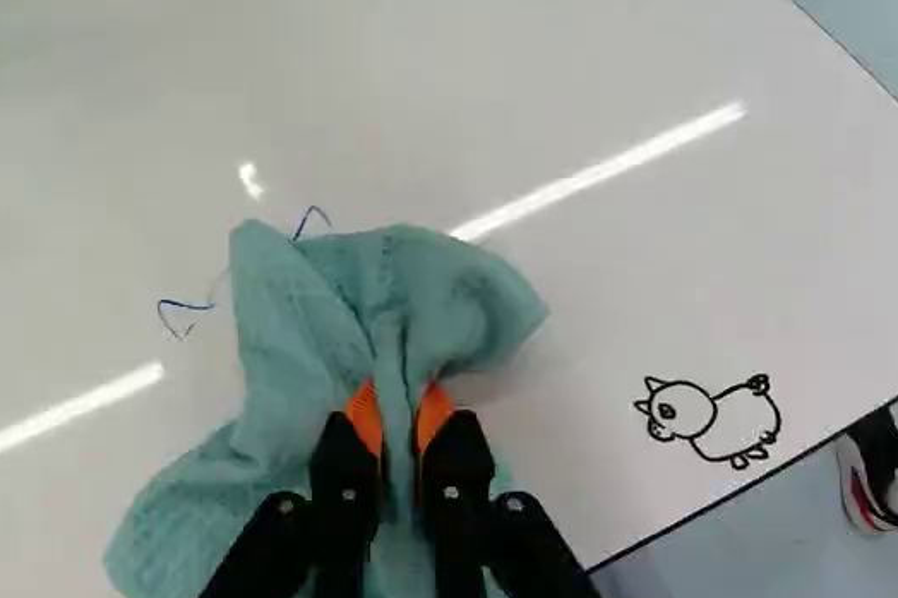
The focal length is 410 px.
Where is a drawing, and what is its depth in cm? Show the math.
Position in the image: (732, 427)
Endpoints: (649, 424), (781, 420)
Apparent size = sqrt((781 - 649)^2 + (424 - 420)^2) = 132 px
True size: about 6.2 cm
Distance = focal length * true size / apparent size = 410 * 6.2 / 132 = 19.3 cm
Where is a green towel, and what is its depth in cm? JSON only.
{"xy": [398, 305], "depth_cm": 19.8}
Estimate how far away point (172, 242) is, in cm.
24.9
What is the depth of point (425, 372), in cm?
18.3
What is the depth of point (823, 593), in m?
0.793
